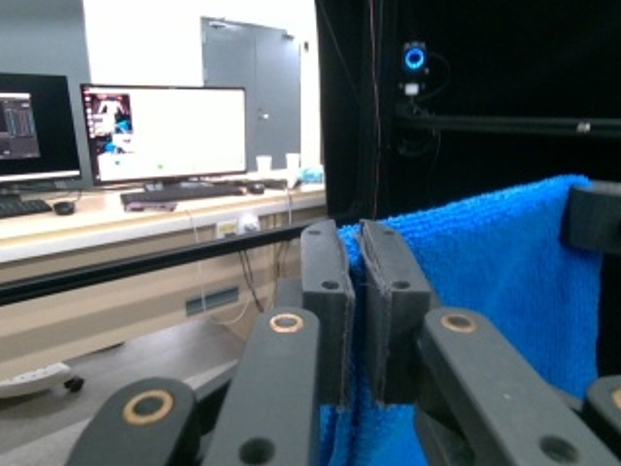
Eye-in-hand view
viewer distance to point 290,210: 166 cm
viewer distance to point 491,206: 15 cm
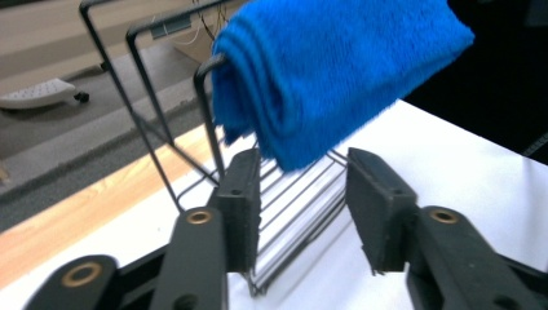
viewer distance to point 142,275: 7 cm
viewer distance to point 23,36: 100 cm
